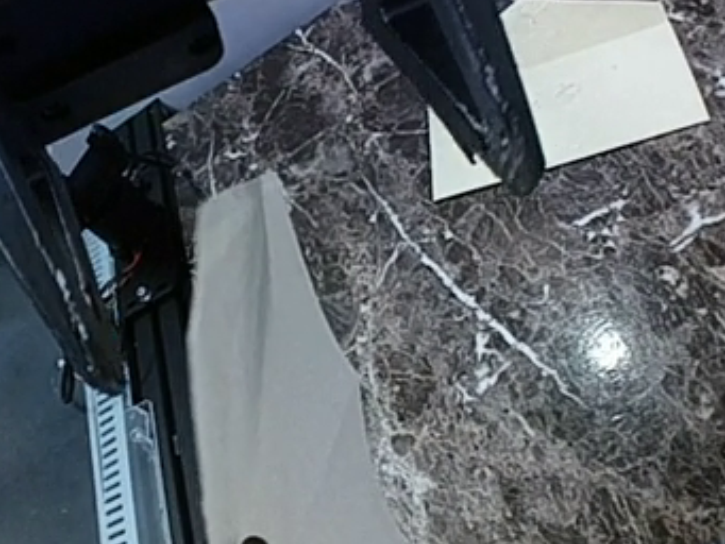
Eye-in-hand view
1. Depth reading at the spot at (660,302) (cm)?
43.4 centimeters
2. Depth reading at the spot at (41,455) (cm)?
60.9 centimeters
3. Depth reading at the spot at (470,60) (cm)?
12.8 centimeters
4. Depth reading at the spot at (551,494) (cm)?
40.7 centimeters
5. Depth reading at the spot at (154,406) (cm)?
57.9 centimeters
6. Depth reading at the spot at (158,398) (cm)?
58.3 centimeters
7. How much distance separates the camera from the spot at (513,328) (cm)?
47.6 centimeters
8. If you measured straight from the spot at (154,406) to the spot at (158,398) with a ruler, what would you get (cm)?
0.8 centimeters
